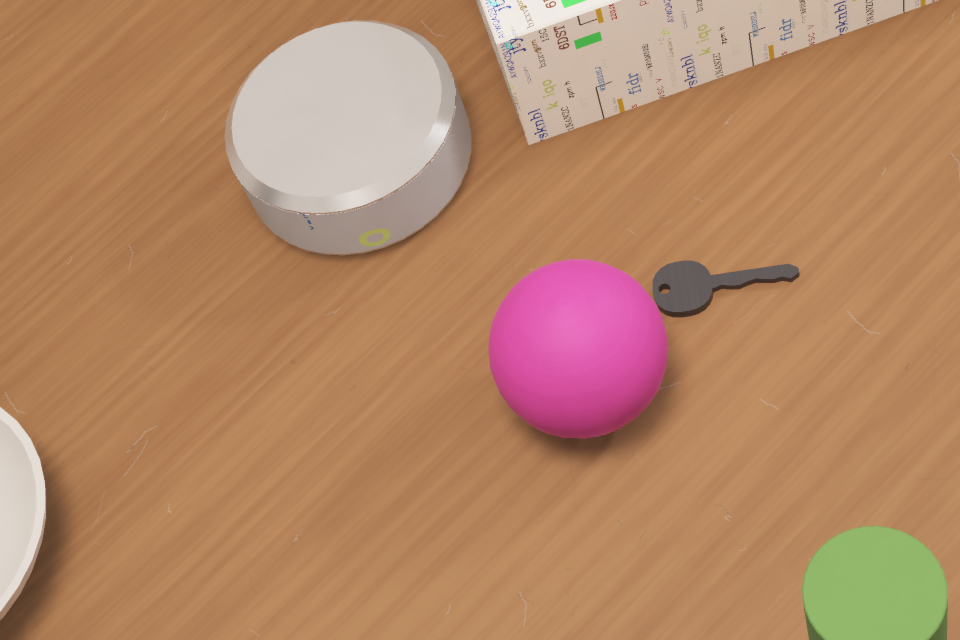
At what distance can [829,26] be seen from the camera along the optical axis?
2.058 feet

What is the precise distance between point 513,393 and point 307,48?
17.0cm

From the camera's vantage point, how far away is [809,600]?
15.96 inches

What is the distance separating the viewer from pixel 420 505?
57.3cm

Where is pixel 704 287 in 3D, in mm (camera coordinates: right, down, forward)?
(75, -11, 588)

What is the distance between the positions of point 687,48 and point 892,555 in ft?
0.85

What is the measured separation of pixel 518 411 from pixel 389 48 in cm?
15.6

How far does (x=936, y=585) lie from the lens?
0.40 metres

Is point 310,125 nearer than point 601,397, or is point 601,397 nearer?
point 601,397

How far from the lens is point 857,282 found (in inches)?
22.85

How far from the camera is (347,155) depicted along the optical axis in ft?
2.00

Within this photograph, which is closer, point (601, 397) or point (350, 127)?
point (601, 397)

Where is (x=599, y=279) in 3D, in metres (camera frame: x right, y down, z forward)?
(0.037, -0.012, 0.539)

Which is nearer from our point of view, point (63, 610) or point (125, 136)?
point (63, 610)

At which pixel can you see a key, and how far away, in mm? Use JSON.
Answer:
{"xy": [702, 285], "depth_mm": 588}

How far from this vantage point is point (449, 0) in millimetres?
683

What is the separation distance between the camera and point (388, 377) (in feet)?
1.97

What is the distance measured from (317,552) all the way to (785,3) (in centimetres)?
24.7
